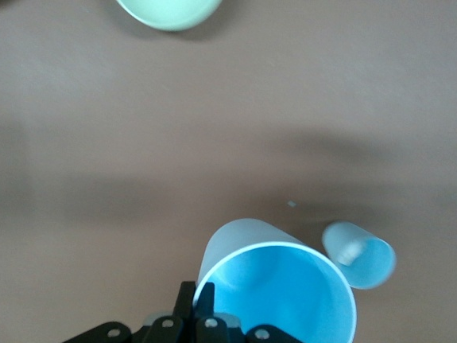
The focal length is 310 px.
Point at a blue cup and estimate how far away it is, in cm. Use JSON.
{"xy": [365, 258], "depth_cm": 43.2}
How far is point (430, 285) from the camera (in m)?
0.516
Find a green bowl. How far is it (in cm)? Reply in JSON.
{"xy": [164, 15], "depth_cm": 36.9}
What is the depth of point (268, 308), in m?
0.204
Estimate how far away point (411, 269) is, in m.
0.506
